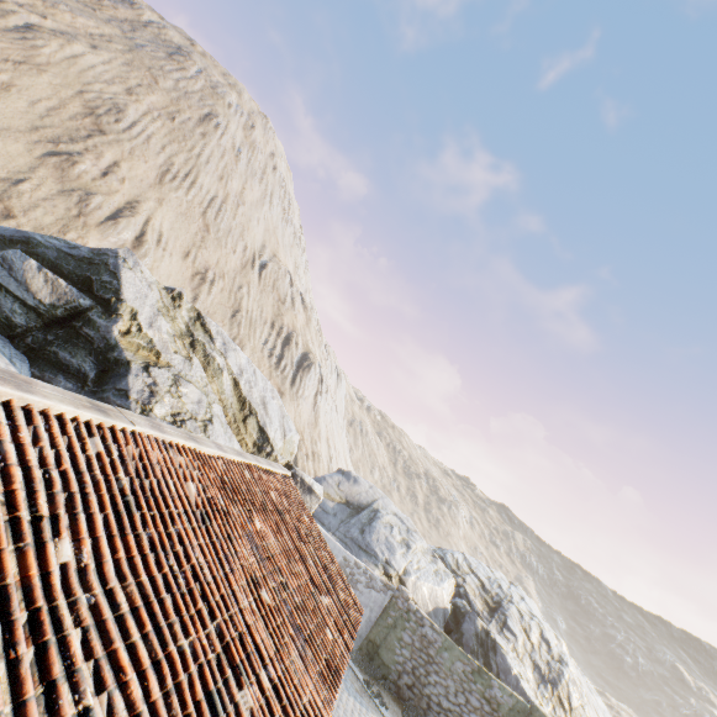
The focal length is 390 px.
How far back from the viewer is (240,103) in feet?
220

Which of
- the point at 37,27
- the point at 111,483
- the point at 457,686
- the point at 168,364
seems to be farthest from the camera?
the point at 37,27

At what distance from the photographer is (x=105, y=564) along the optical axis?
3.30 meters

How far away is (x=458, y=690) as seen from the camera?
1614cm

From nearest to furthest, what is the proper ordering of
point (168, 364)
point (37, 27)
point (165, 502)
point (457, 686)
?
point (165, 502)
point (168, 364)
point (457, 686)
point (37, 27)

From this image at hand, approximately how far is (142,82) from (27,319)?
154 feet

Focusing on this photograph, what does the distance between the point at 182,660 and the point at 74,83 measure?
1987 inches

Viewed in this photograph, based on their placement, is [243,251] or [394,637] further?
[243,251]

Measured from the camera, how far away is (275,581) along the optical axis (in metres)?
6.43

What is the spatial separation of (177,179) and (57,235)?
768 inches

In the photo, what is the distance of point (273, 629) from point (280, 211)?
72200 millimetres

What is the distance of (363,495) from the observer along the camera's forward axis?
80.6ft

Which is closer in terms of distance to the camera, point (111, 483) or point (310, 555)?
point (111, 483)

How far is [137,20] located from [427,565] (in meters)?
78.0

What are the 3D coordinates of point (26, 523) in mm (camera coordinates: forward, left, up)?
(2810, 2363, -1168)

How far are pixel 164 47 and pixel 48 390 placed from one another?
2869 inches

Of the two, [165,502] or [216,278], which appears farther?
[216,278]

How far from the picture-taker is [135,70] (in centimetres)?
4507

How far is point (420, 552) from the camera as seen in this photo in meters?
22.0

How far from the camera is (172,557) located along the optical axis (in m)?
4.22

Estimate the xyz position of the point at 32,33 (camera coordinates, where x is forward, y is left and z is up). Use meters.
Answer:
(34.21, 29.36, 29.22)

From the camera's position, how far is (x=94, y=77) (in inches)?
1531

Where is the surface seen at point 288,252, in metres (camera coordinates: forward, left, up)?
(69.58, 12.68, 19.02)
